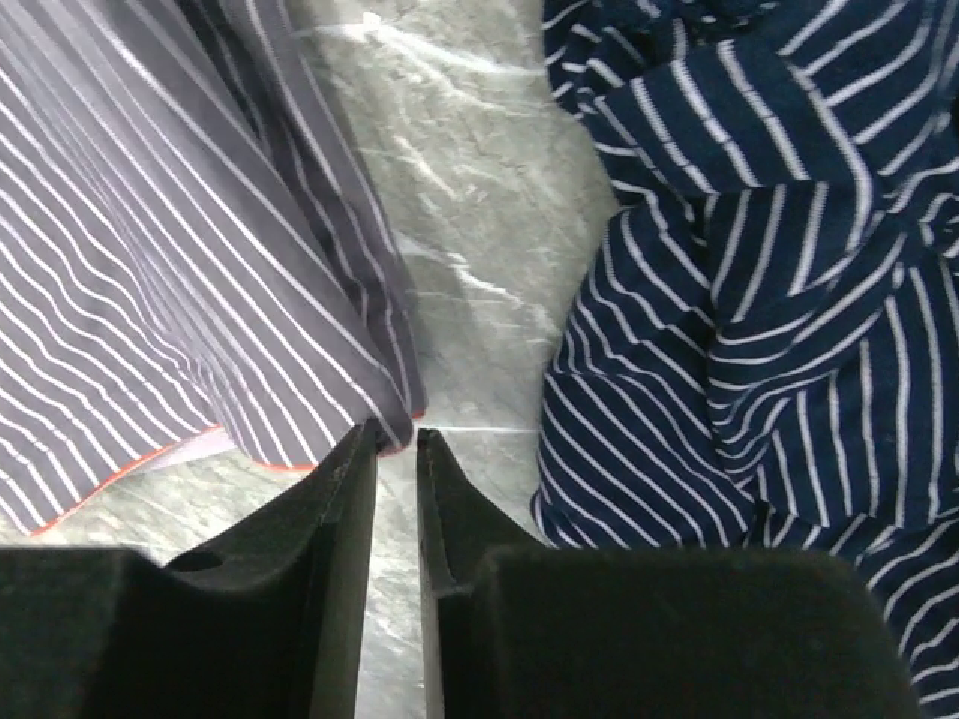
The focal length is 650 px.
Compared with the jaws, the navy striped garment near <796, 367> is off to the right.
